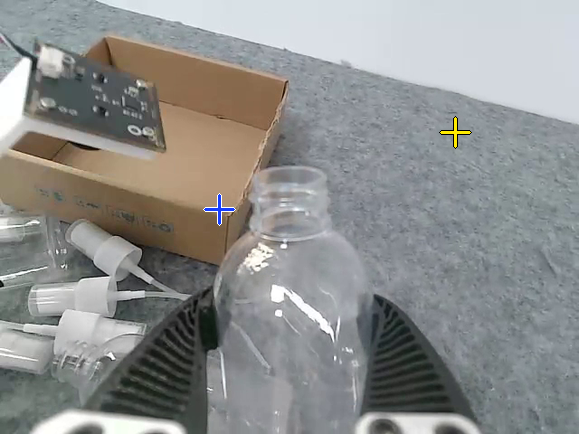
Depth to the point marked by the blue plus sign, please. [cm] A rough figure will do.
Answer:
24
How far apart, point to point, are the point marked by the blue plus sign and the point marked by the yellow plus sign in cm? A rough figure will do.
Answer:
28
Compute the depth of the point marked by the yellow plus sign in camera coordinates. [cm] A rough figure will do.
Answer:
41
